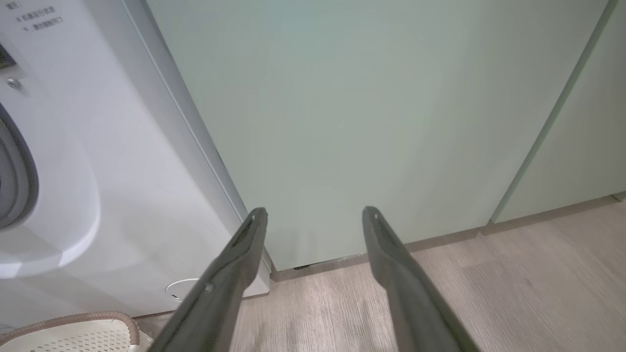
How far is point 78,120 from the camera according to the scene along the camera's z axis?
20.1 cm

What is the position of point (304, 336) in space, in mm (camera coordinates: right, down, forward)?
(-20, 271, 461)

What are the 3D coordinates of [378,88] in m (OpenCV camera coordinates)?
(0.065, -0.111, 0.244)

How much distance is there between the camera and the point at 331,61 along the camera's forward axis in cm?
21.8

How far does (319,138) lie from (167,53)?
160mm

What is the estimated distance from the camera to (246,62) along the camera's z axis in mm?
207

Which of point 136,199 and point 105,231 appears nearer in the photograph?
point 136,199

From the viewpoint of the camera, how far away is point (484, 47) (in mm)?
233

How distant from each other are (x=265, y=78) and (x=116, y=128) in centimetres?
14.3

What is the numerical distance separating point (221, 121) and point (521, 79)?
33.5 centimetres

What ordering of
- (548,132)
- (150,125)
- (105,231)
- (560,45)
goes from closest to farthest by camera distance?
(150,125), (560,45), (105,231), (548,132)

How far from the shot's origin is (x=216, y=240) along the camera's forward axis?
0.35m

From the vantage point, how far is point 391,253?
0.08 meters

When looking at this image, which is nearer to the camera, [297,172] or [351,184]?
[297,172]

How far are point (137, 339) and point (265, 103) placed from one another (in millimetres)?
384

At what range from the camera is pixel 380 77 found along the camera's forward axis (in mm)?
236

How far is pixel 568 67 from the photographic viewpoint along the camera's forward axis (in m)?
0.26

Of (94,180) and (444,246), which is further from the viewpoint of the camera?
(444,246)

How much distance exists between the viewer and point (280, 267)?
0.45 metres

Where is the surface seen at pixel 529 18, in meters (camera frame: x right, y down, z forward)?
(0.207, -0.173, 0.218)

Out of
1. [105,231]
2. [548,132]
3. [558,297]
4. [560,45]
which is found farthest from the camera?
[558,297]

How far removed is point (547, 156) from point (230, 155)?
468 mm

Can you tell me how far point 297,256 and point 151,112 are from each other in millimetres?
316
